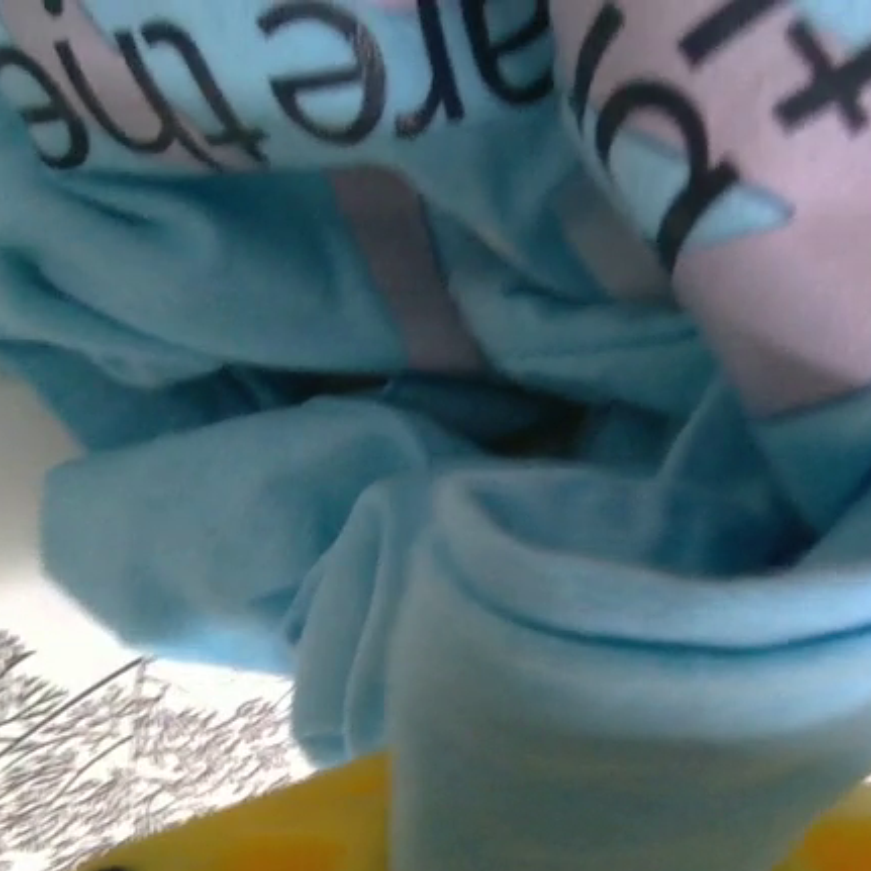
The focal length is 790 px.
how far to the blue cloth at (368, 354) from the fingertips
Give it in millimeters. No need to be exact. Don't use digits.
Seventy millimetres

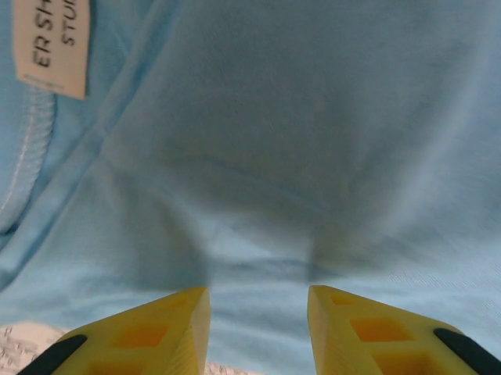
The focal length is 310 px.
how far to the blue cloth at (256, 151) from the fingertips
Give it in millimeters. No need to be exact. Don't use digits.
Forty-five millimetres

